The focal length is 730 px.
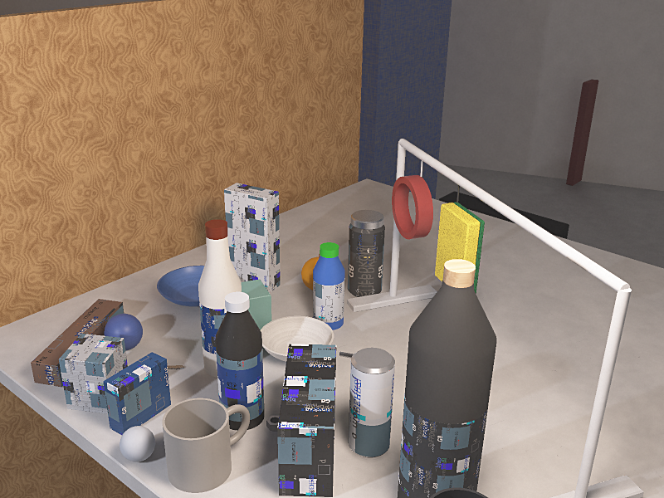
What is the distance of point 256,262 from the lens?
49.96 inches

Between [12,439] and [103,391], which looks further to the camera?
[12,439]

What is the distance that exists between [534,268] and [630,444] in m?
0.50

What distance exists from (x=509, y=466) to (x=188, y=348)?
1.668ft

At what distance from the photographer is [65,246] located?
4.146 ft

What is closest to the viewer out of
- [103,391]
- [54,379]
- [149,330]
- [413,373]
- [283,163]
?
[413,373]

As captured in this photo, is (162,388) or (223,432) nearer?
(223,432)

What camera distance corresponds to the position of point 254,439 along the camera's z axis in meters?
0.94

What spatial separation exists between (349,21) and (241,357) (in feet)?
3.30

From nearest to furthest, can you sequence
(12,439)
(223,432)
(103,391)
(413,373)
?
1. (413,373)
2. (223,432)
3. (103,391)
4. (12,439)

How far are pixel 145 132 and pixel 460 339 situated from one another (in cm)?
82.7

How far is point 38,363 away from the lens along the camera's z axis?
1.02 m

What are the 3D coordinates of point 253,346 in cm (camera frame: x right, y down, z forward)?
(-9.8, 12.1, 90.8)

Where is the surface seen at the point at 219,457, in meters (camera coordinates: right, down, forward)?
(-0.131, 0.243, 0.848)

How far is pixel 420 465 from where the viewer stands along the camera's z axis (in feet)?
2.52

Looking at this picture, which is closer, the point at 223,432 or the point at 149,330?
the point at 223,432

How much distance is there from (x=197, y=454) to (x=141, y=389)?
156 mm

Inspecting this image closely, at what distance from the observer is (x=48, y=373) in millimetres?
1025

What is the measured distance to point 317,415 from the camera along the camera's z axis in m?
0.83

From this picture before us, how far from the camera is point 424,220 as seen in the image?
1077 mm

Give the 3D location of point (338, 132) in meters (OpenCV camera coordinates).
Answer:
(0.015, -0.279, 1.741)

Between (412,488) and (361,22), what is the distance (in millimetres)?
1192

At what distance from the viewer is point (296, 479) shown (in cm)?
83.9
